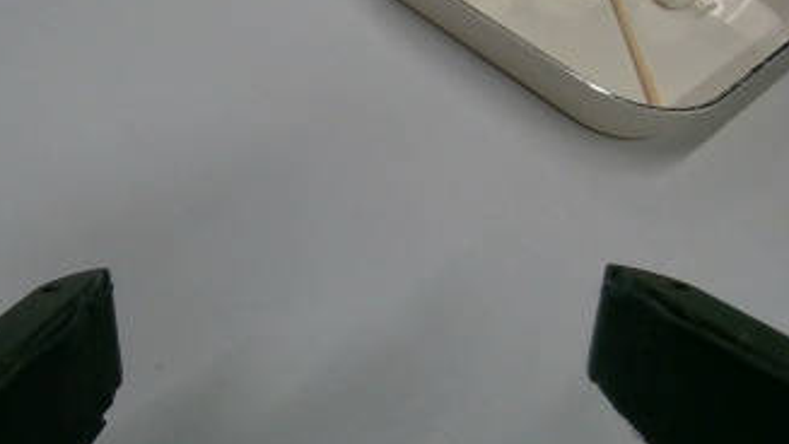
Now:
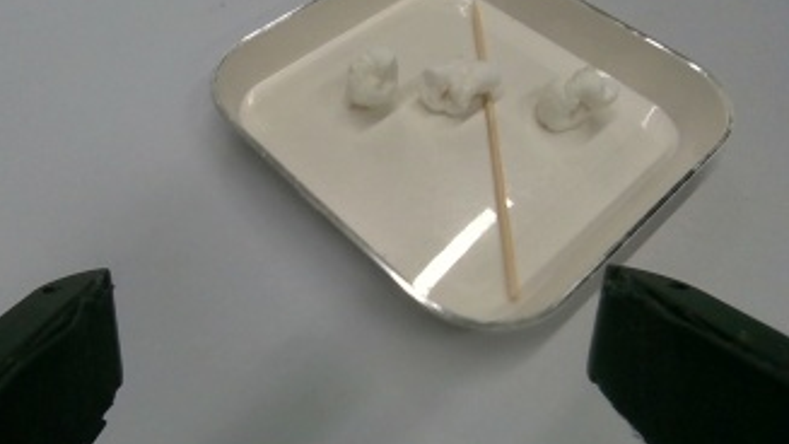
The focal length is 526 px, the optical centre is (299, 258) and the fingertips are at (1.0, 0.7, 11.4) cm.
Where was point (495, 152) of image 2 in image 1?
[622, 14]
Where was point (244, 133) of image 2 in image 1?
out of view
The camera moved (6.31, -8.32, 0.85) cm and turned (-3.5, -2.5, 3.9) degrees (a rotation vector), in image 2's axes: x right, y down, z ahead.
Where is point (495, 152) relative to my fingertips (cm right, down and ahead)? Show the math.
Same point in image 1: (622, 14)
Lens distortion: small
With the camera's turn undone = (622, 14) rotated by (3.5, 2.5, -3.9) degrees = (646, -58)
Shift in y = -58 - 152 = -210 px
Pixels from centre = -58 - 258 = -316 px
Depth = (focal length * move down - pixels from centre * move ahead) / shift = (526 * (-8.32) - (-316) * 0.85) / (-210) = (-4376.32 - (-268.6)) / (-210) = -4107.72 / (-210) = 19.6 cm
Right of the camera = (x - centre x) * depth / focal length = (495 - 299) * 19.6 / 526 = 7.3 cm
Down from the camera = (y - centre y) * depth / focal length = (152 - 258) * 19.6 / 526 = -3.9 cm
From the fingertips = (right, down, depth) - fingertips = (7.3, -3.9, 19.6) - (1.0, 0.7, 11.4) = (6.3, -4.6, 8.2) cm
Would closing now pinch that exact spot? no
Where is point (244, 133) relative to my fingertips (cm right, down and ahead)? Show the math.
Same point in image 1: out of view, so can't triangulate
Depth by eye ~ 18.2 cm
Right of the camera = (x - centre x) * depth / focal length = (244 - 299) * 18.2 / 526 = -1.9 cm
Down from the camera = (y - centre y) * depth / focal length = (133 - 258) * 18.2 / 526 = -4.3 cm
From the fingertips = (right, down, depth) - fingertips = (-1.9, -4.3, 18.2) - (1.0, 0.7, 11.4) = (-2.9, -5.0, 6.8) cm
Would closing now pinch that exact spot? no
